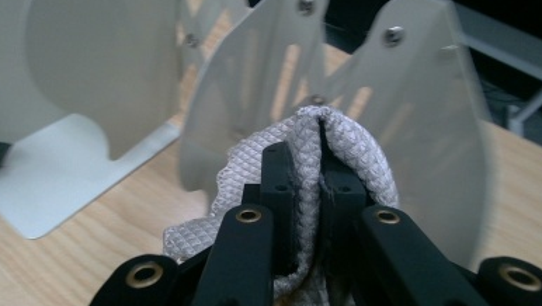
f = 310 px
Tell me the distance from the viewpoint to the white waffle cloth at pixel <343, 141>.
approx. 93 millimetres
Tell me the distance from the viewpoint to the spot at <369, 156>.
approx. 91 millimetres
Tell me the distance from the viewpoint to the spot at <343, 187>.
approx. 81 millimetres
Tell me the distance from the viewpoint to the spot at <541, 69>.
approx. 1308 millimetres
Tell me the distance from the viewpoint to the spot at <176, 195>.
approx. 240 millimetres
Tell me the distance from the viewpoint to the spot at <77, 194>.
approx. 225 millimetres
